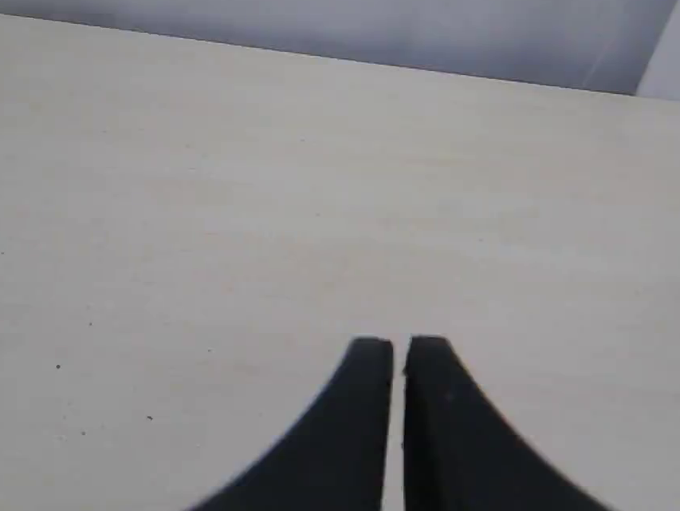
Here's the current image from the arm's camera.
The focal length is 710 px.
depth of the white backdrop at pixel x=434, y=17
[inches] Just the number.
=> 25.8
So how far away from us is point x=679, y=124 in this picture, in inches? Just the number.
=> 25.0
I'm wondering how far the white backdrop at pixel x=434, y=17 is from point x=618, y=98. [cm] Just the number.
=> 19.2
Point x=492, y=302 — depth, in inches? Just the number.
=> 15.7
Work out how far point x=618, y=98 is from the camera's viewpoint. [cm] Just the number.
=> 66.7
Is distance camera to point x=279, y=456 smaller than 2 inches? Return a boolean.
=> false
